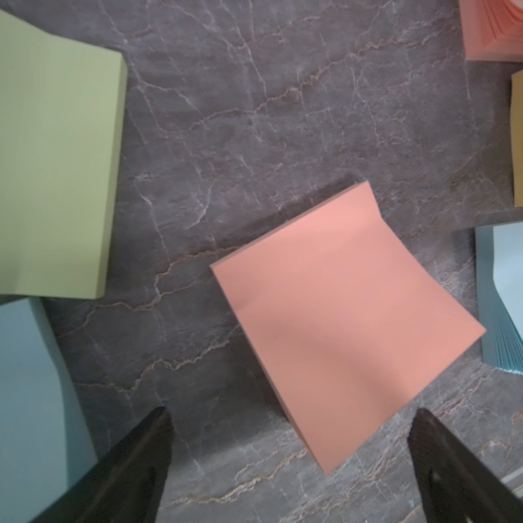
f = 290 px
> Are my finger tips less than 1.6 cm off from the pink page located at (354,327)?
no
